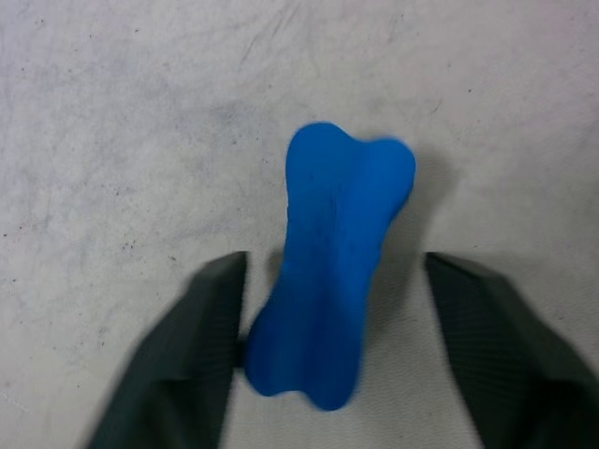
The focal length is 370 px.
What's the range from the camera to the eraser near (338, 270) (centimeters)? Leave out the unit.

9.1

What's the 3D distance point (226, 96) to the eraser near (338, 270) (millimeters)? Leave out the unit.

77

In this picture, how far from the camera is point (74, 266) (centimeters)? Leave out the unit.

12.7

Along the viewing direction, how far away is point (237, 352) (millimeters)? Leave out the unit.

91

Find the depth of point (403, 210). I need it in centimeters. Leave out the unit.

11.0

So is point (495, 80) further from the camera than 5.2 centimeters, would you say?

yep

